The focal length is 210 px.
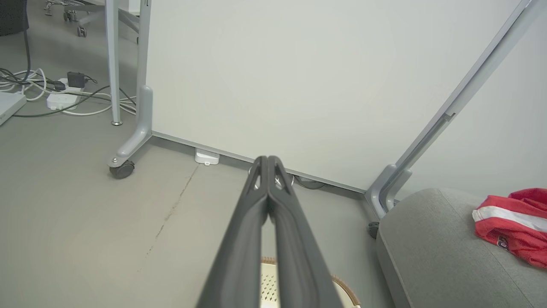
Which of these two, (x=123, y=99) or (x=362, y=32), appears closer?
(x=362, y=32)

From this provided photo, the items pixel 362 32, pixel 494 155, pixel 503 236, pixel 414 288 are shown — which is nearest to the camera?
pixel 503 236

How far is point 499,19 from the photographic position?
1.841 feet

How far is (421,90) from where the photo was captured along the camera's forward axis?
68.3 cm

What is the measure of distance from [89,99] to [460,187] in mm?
1728

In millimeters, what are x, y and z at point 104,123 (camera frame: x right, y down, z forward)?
(-686, -95, 833)

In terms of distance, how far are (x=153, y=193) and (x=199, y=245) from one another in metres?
0.231

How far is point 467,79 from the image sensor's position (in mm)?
662

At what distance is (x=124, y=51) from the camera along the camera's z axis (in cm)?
159.7

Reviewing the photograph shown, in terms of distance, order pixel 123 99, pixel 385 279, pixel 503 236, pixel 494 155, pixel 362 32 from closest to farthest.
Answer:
pixel 503 236 < pixel 362 32 < pixel 385 279 < pixel 494 155 < pixel 123 99

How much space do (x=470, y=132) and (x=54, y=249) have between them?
1.307m

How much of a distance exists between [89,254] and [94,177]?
0.256 m

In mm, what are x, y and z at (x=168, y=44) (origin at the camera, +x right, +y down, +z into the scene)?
(-314, -307, 615)

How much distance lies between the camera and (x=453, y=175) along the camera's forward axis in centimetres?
87.4

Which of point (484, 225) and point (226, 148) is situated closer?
point (484, 225)

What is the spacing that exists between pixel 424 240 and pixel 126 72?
1738 millimetres

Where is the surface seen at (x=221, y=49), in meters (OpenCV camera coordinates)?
(-0.157, -0.291, 0.624)

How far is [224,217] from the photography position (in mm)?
669

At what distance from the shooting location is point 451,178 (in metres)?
0.882

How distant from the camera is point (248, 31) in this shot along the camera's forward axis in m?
0.595

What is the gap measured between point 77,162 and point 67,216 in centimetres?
21.1

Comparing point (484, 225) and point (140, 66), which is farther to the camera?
point (140, 66)

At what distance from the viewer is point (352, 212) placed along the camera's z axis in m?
0.904
